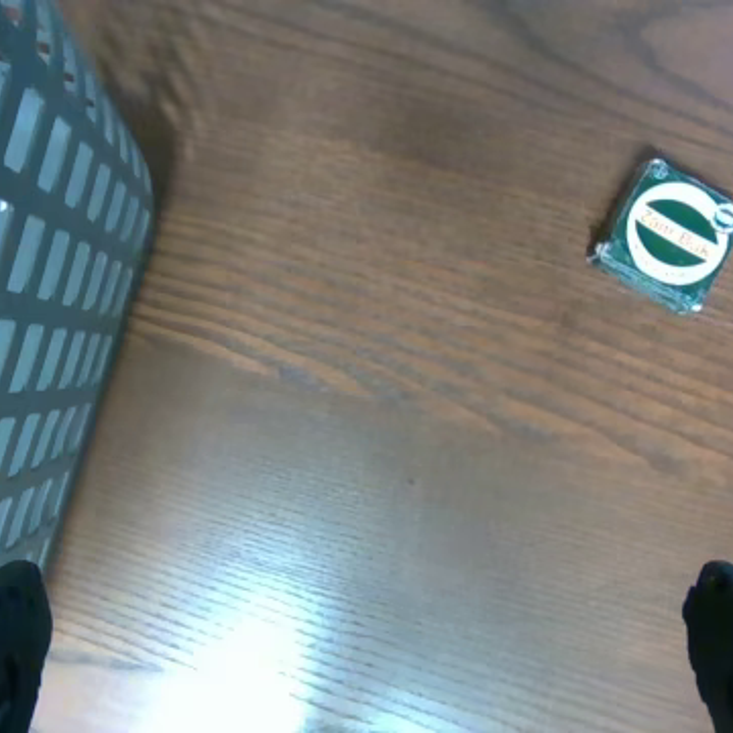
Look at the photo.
Q1. Wider than 10cm? I mean the green-and-white round label at x=679, y=222.
A1. no

